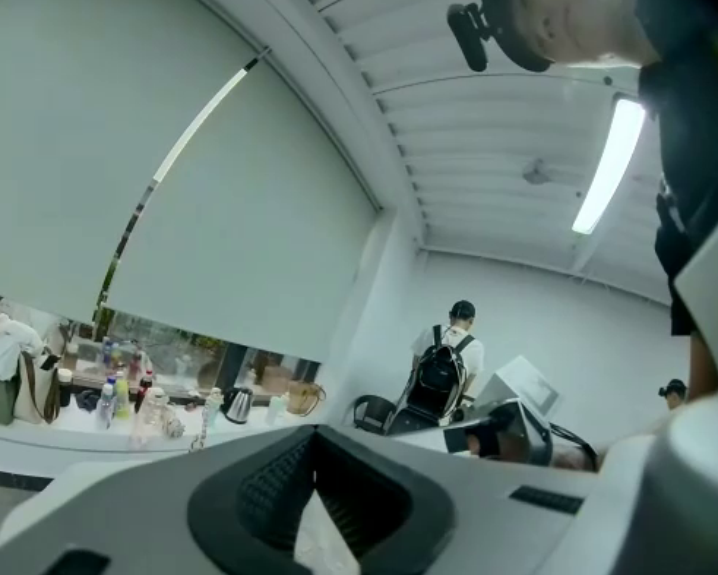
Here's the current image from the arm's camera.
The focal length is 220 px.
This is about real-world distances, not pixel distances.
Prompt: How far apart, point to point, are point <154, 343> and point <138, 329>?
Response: 0.11m

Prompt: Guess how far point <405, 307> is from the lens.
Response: 3.04m

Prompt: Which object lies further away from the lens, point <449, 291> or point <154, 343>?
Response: point <449, 291>

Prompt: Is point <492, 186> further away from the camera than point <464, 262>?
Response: no

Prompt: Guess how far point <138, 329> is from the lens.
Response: 0.70m

